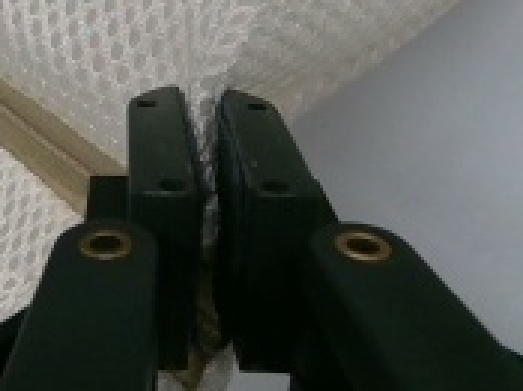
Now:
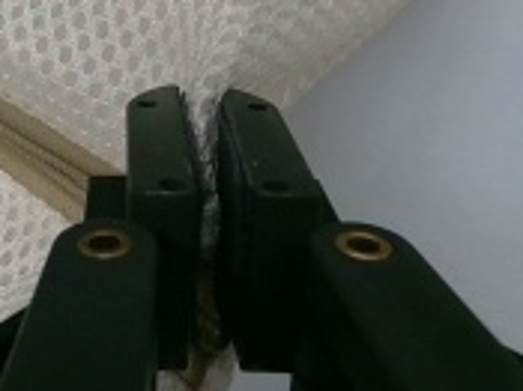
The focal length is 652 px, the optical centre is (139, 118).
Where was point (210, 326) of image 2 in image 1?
on the gripper
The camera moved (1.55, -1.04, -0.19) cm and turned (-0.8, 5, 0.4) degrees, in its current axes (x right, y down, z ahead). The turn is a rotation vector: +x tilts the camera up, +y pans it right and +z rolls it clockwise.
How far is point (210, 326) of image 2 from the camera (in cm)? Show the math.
Match in image 1: it moves with the camera, so can't triangulate
Depth ≈ 8.8 cm
